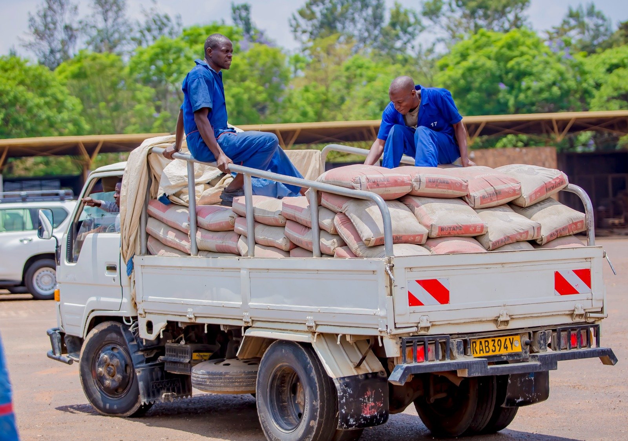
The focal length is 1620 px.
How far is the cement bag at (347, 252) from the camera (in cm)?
955.5
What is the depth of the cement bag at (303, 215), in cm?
1028.1
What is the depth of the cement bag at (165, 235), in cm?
1256.2
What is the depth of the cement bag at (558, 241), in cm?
1048.4
